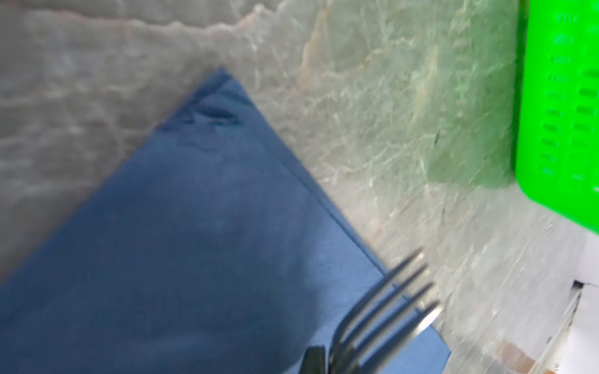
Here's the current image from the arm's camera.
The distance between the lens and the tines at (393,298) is 12 centimeters.
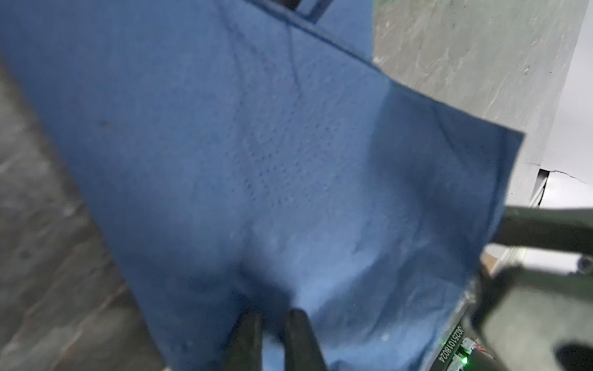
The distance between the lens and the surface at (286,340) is 9 centimeters.
